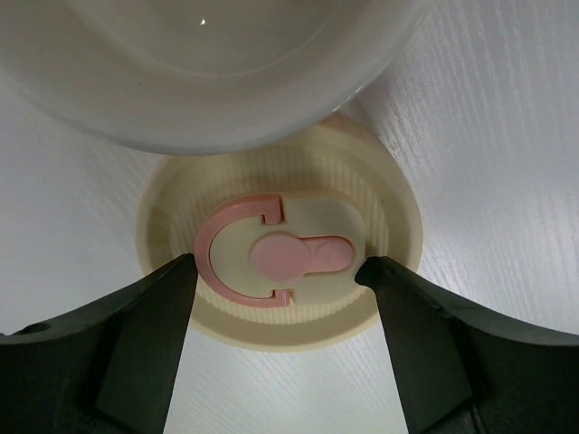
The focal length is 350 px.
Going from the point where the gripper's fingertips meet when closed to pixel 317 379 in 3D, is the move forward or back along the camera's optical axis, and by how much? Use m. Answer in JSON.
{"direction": "forward", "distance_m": 0.066}

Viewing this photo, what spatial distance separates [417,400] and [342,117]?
0.096 meters

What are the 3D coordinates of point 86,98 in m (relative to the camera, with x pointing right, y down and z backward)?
(-0.044, -0.026, -0.075)

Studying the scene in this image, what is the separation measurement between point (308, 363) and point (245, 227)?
0.111 m

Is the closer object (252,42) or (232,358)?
(252,42)

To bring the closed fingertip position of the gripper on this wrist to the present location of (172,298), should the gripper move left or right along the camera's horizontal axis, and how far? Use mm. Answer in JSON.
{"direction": "left", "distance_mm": 38}

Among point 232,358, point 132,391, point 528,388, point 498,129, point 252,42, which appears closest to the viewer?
point 528,388

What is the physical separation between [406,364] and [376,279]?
4.1 centimetres

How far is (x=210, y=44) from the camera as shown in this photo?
0.111m

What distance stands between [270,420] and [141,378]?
175 mm

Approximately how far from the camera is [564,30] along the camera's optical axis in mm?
117

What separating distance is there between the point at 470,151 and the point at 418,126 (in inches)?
0.98

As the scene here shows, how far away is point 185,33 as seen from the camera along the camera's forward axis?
4.29 inches

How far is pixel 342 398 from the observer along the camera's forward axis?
22.5cm

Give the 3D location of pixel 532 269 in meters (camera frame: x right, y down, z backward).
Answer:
(0.118, 0.024, -0.171)

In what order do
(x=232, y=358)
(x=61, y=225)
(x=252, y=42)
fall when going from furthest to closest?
1. (x=232, y=358)
2. (x=61, y=225)
3. (x=252, y=42)

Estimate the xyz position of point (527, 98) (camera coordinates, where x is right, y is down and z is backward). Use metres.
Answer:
(0.087, -0.045, -0.128)

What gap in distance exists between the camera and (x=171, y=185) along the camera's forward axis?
12.8cm

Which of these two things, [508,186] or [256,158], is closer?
[256,158]

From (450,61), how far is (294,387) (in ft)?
0.640

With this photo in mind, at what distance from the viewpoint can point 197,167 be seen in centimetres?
12.4

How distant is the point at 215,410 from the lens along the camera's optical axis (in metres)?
0.232

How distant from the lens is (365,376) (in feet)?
0.701

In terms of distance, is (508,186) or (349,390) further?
(349,390)

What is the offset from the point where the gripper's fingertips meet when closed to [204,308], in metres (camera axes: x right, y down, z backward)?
(-0.038, 0.022, -0.014)

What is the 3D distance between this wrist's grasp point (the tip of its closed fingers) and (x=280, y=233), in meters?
0.018

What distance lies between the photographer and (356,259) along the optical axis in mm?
145
